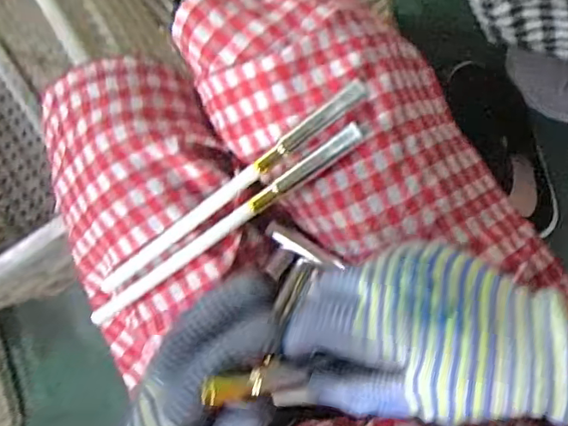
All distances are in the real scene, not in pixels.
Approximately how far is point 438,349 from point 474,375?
0.02m

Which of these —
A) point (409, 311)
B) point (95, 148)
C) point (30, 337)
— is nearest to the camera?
point (409, 311)

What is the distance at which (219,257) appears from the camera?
37.8 centimetres

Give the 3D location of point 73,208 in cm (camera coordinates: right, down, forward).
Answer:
(-14.7, -0.4, 41.4)

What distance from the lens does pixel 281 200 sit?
382mm

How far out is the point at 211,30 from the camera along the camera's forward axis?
0.37 meters

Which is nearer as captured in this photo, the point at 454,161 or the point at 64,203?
the point at 454,161

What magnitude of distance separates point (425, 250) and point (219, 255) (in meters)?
0.17

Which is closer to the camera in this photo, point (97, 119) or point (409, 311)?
point (409, 311)

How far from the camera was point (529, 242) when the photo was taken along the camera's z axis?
35.9 centimetres

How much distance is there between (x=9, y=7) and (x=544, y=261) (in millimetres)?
639

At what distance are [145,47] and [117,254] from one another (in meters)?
0.39

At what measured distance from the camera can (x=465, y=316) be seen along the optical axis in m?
0.23

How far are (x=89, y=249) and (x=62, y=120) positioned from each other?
9.7 cm

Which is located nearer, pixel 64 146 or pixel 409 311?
pixel 409 311

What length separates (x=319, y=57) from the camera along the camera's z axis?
355 millimetres

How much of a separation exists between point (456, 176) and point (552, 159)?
0.37 meters

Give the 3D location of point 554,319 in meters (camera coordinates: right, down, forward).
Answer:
(0.124, 0.049, 0.229)

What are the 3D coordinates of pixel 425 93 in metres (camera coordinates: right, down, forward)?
(0.106, -0.091, 0.387)

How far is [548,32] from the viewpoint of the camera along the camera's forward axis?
42.2cm

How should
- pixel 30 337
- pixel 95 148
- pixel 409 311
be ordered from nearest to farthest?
pixel 409 311, pixel 95 148, pixel 30 337

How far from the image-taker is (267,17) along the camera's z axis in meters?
0.37

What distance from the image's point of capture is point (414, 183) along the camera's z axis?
1.149 feet
